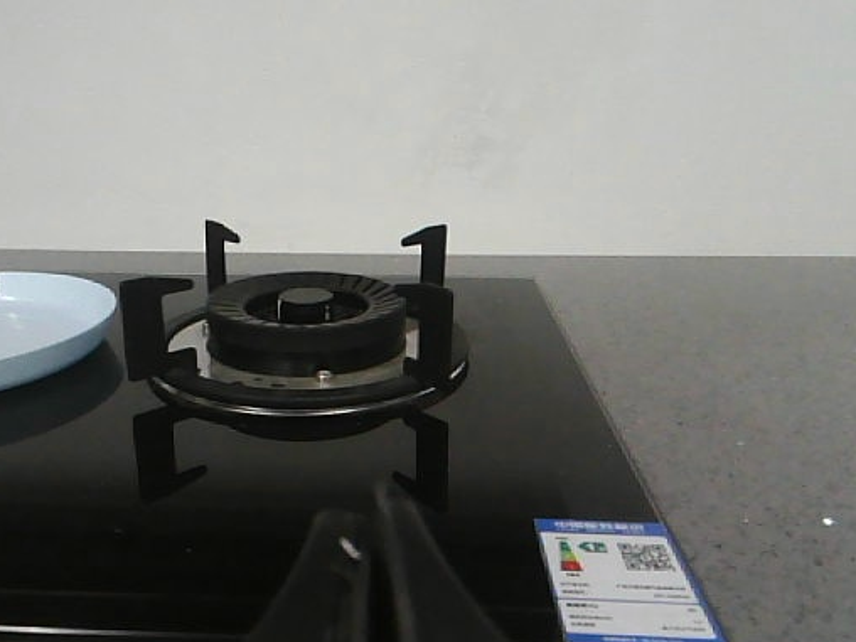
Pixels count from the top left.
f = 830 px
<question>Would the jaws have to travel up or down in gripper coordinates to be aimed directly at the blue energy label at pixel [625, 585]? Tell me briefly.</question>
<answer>Move the gripper down.</answer>
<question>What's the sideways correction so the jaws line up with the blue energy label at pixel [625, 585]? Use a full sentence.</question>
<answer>In the left-right direction, the blue energy label at pixel [625, 585] is displaced from the claw by 8.3 cm right.</answer>
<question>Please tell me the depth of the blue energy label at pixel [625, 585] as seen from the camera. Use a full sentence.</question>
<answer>The blue energy label at pixel [625, 585] lies at roughly 26.3 cm from the camera.</answer>
